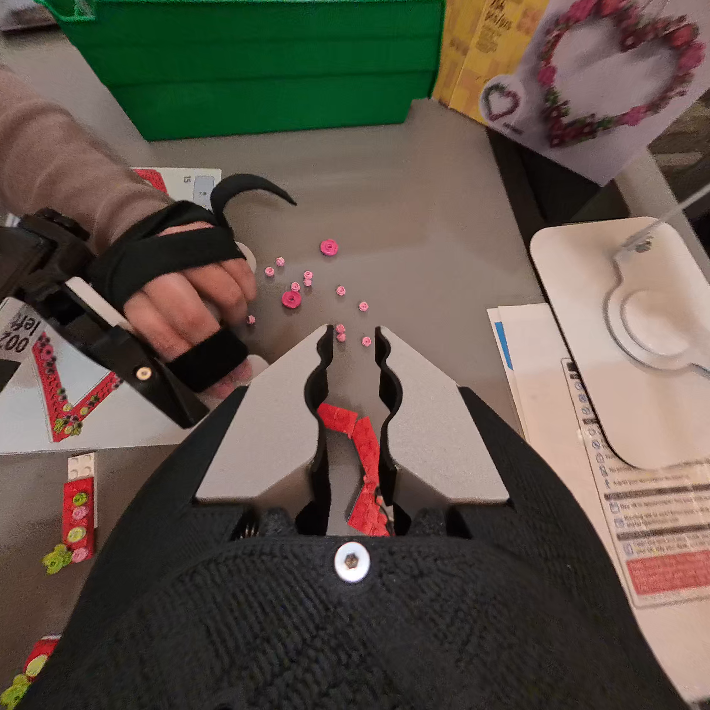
**Question:** What's the camera depth reading for the instruction sheet at pixel (115, 430)?
A: 21.3 cm
B: 42.6 cm
**Answer:** A

**Question:** Estimate the distance from the camera to the green bin at pixel (269, 69).
A: 24.9 cm
B: 10.5 cm
C: 16.2 cm
**Answer:** A

**Question:** Tell me which of the leaflet at pixel (584, 488) and the lego box at pixel (576, 77) sits nearer to the lens.
A: the lego box
B: the leaflet
**Answer:** B

**Question:** Relative to the camera, is point (567, 31) nearer than point (548, 125)?
A: Yes
B: No
**Answer:** A

**Question:** Taking depth into account, what's the distance between the instruction sheet at pixel (115, 430) and the leaflet at pixel (584, 488)?
A: 35.0 cm
B: 8.6 cm
C: 21.9 cm
D: 13.7 cm
**Answer:** A

**Question:** Estimate the distance from the camera to point (358, 509).
A: 36.7 cm
B: 11.3 cm
C: 6.3 cm
D: 20.4 cm
**Answer:** D

**Question:** Answer this for the image: point (4, 684) closer to the camera than point (375, 619)?
A: Yes
B: No
**Answer:** B

**Question:** What's the depth to point (560, 30)?
A: 2.6 cm
B: 5.5 cm
C: 24.6 cm
D: 11.6 cm
**Answer:** C

